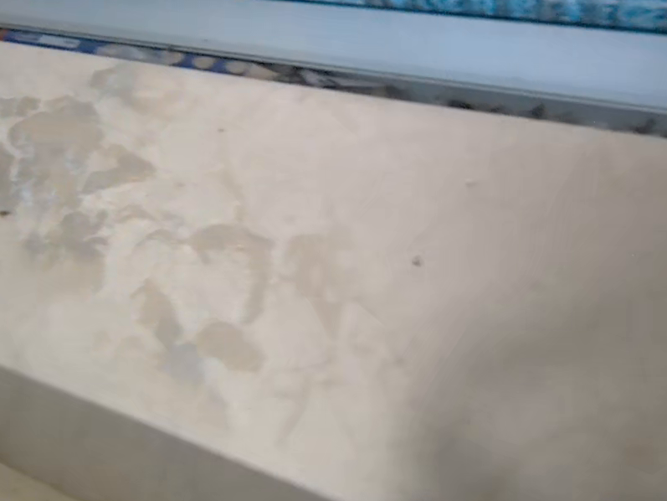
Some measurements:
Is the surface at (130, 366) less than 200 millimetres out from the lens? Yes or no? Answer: Yes
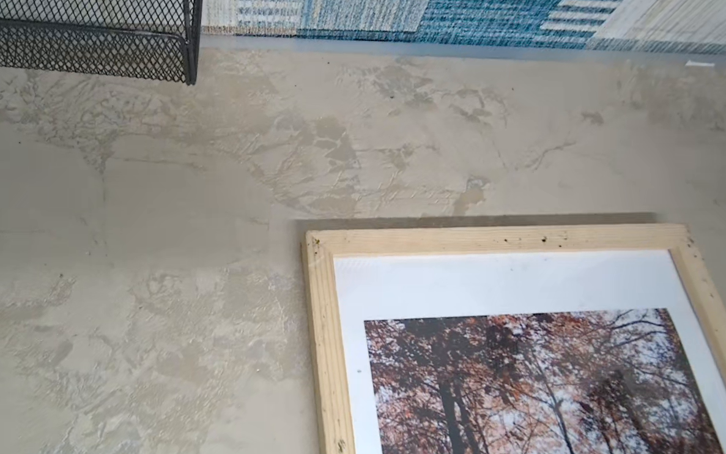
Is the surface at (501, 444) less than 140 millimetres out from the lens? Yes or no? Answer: No
